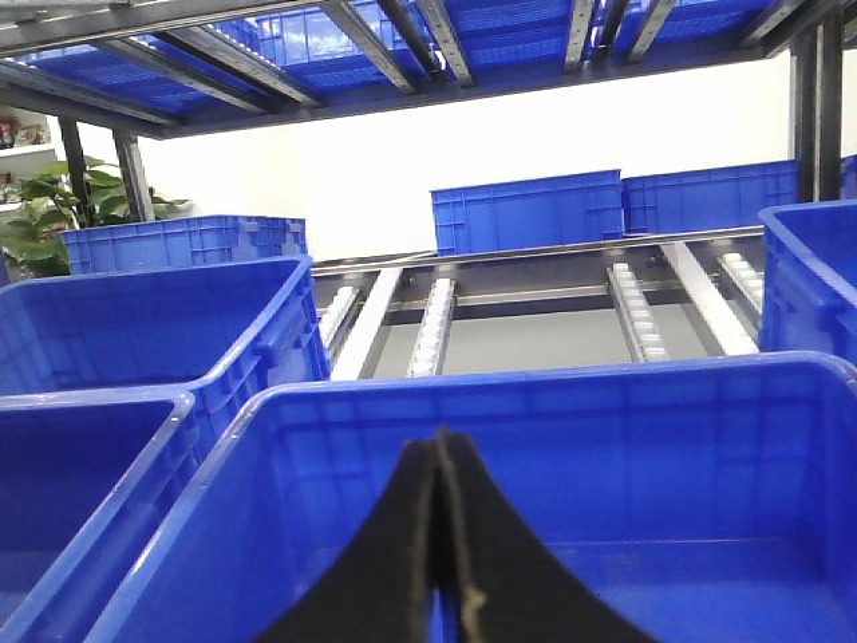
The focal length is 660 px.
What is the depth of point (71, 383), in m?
0.951
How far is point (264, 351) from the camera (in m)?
0.649
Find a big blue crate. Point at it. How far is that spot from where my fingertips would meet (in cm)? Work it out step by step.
Where the fingertips would meet: at (441, 487), depth ≈ 11.7 cm
Big blue crate: at (555, 210), depth ≈ 151.5 cm
Forward = object depth - fingertip depth = 151.5 - 11.7 = 139.8 cm
Right of the fingertips ≈ 29.7 cm
Down from the fingertips ≈ -25.1 cm
Total distance = √(forward² + right² + down²) = √(139.8² + 29.7² + (-25.1)²) = 145.1 cm
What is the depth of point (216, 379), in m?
0.564
